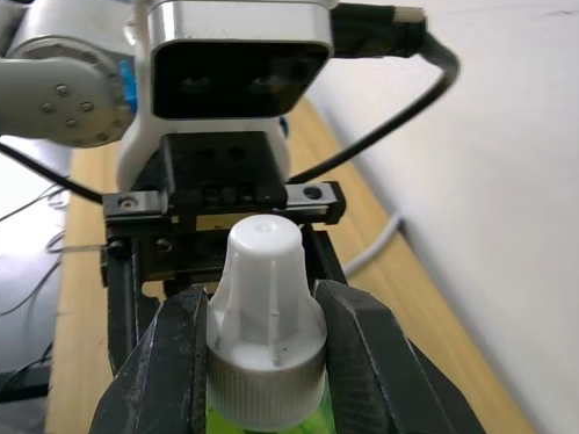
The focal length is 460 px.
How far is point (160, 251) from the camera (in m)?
0.148
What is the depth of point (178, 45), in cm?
9.6
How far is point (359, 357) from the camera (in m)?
0.073
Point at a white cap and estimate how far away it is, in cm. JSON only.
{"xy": [266, 335], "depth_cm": 8.8}
